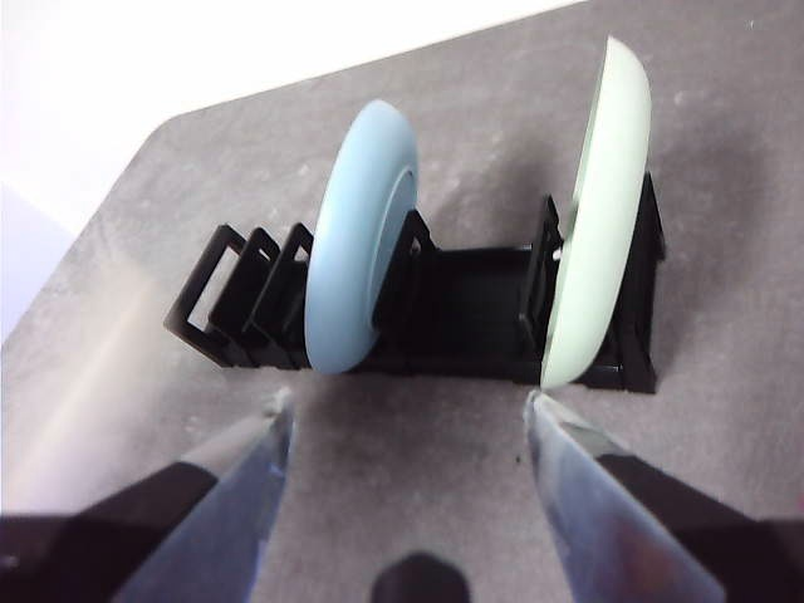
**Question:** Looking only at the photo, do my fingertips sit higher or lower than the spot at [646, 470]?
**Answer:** higher

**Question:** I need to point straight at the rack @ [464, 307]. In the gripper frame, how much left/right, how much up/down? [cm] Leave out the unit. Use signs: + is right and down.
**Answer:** 4.3, 10.0

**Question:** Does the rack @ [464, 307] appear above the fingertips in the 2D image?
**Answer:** yes

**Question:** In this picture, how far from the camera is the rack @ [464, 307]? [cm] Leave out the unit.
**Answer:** 46.2

